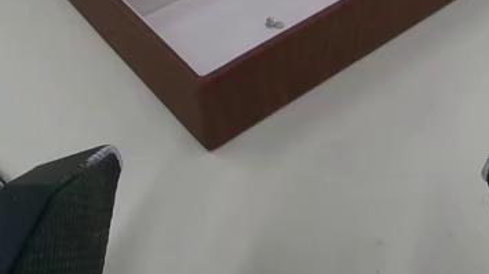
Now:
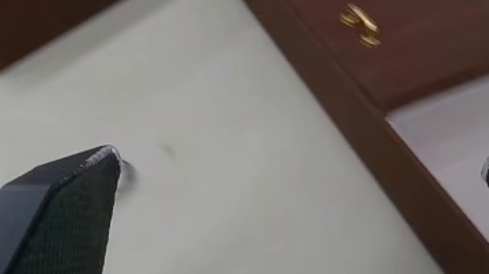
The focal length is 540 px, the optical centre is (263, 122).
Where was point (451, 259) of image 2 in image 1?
[168, 95]
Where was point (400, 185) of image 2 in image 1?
[120, 38]
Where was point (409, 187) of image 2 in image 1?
[124, 36]
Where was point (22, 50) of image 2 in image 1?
out of view
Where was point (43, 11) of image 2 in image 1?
out of view
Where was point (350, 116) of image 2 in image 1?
out of view
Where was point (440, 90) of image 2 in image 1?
out of view
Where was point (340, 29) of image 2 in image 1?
out of view
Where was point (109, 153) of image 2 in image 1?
on the gripper
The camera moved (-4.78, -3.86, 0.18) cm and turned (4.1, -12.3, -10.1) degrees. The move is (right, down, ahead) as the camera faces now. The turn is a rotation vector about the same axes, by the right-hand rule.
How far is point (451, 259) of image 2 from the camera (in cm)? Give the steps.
In image 1: (168, 95)
Lens distortion: small
With the camera's turn undone = (168, 95) rotated by (-4.1, 12.3, 10.1) degrees = (287, 128)
Shift in x = 287 − 451 = -164 px
Pixels from centre = 287 − 263 = 24 px
Depth = (focal length × move right − pixels from centre × move ahead) / shift = (540 × (-4.78) − 24 × 0.18) / (-164) = (-2581.2 − 4.32) / (-164) = -2585.52 / (-164) = 15.8 cm
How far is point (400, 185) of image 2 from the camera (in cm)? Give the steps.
In image 1: (120, 38)
Lens distortion: small
With the camera's turn undone = (120, 38) rotated by (-4.1, 12.3, 10.1) degrees = (252, 66)
Shift in x = 252 − 400 = -148 px
Pixels from centre = 252 − 263 = -11 px
Depth = (focal length × move right − pixels from centre × move ahead) / shift = (540 × (-4.78) − (-11) × 0.18) / (-148) = (-2581.2 − (-1.98)) / (-148) = -2579.22 / (-148) = 17.4 cm
